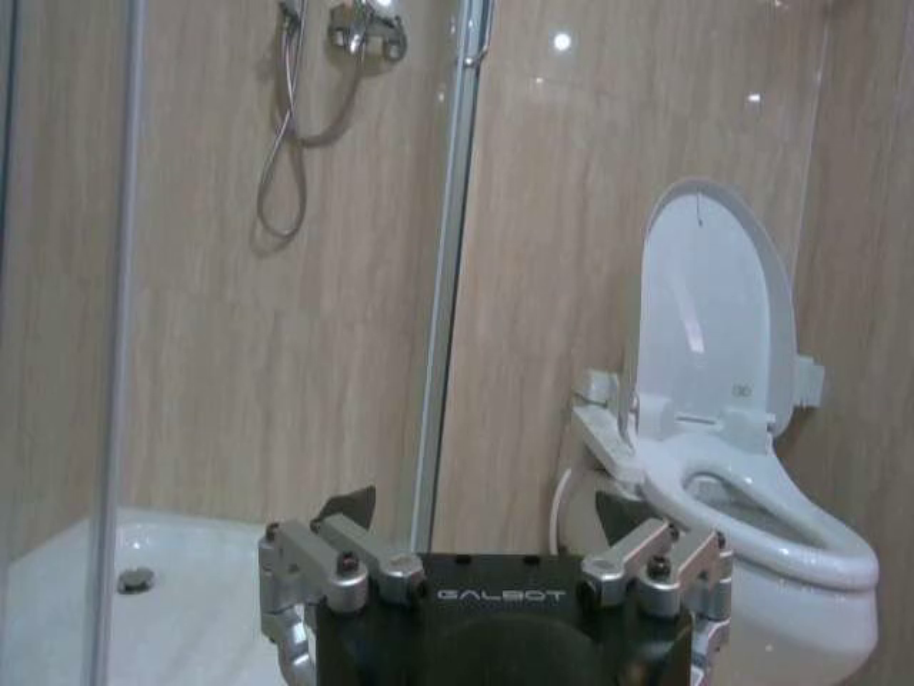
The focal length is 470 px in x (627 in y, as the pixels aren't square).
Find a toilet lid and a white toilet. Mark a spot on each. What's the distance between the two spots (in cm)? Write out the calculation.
Toilet lid: at (719, 332), depth ~ 115.1 cm
White toilet: at (716, 389), depth ~ 113.4 cm
Gap across the image ~ 10.6 cm
Depth gap = 115.1 - 113.4 = 1.7 cm
Distance = sqrt(gap across the image**2 + depth gap**2) = sqrt(10.6**2 + 1.7**2) = 10.7 cm
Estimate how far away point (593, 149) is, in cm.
139.5
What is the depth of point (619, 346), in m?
1.403
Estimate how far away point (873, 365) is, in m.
1.210
